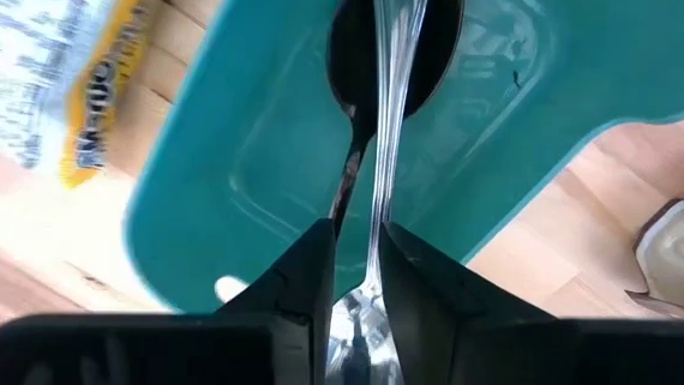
In this shot, the vertical image direction of the teal bin @ (579, 60) with respect to the long shiny metal utensil @ (365, 365) is up.
Moving the teal bin @ (579, 60) over to the long shiny metal utensil @ (365, 365) requires a horizontal shift in the frame to the left.
